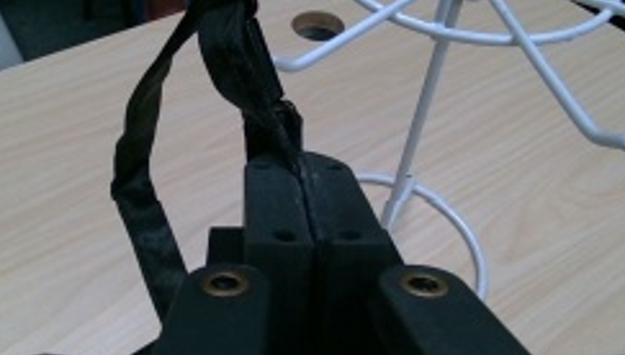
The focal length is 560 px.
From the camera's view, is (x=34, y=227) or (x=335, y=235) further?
(x=34, y=227)

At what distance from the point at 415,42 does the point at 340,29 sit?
0.238 ft

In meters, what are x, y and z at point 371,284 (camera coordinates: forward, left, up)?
(0.088, -0.009, -0.017)

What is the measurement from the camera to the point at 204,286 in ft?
0.247

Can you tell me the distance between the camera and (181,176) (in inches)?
15.52

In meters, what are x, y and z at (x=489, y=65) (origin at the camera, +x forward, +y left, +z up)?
(0.516, -0.155, 0.098)

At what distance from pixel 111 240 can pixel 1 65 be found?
134.4cm

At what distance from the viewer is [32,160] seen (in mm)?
389

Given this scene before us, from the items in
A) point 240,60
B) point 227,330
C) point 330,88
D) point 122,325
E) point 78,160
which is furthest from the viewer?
point 330,88

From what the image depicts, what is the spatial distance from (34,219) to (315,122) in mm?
219

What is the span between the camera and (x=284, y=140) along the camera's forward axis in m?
0.123

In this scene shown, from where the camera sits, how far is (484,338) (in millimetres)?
68

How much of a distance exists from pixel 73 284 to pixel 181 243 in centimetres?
7.1

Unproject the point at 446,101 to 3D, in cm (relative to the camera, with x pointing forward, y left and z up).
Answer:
(47.6, -10.8, 6.2)

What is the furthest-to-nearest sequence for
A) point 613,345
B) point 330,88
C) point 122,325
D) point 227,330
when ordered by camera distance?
point 330,88, point 613,345, point 122,325, point 227,330

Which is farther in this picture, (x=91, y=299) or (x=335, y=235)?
(x=91, y=299)

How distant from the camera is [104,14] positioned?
1647mm

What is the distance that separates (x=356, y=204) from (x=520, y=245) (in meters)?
0.314

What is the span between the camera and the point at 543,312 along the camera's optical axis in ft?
1.154

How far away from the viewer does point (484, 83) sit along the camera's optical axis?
19.61 inches

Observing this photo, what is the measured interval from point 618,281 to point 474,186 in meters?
0.108

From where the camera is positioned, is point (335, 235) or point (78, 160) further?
point (78, 160)

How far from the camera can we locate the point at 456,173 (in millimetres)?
423
